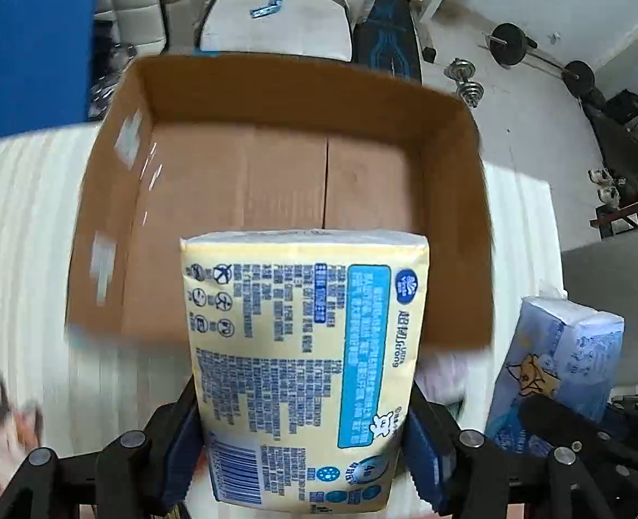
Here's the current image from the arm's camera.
Input: Please report the distance between the lens and the open cardboard box at x=281, y=174.
Output: The open cardboard box at x=281, y=174 sits 33.0 cm from the camera.
Input: Checking: how far is pixel x=355, y=92 from my camera right now?
Output: From the look of it, pixel x=355, y=92 is 28.4 cm from the camera.
Input: How far apart are pixel x=355, y=92 and the open cardboard box at x=281, y=174 in real space, point to point?
Output: The straight-line distance between pixel x=355, y=92 and the open cardboard box at x=281, y=174 is 10.9 cm.
Input: What's the depth to pixel x=360, y=179?
Output: From where the picture was taken, pixel x=360, y=179 is about 34.6 cm away.
Input: Pixel x=515, y=57 vs pixel x=33, y=493: is the first one farther from the camera? Answer yes or no.
Output: Yes
Input: I'm checking: pixel x=409, y=121 further than 20 cm from the camera? Answer yes or no.
Output: Yes
